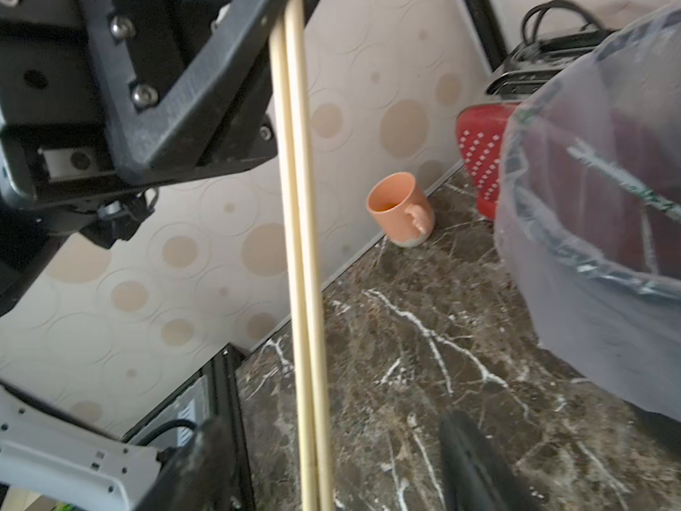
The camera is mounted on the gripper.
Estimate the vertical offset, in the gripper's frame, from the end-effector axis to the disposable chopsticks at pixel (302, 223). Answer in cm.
Up 3.3 centimeters.
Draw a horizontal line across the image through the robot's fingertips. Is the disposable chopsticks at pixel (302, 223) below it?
No.
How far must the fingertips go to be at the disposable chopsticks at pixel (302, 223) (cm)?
5.1 centimeters.
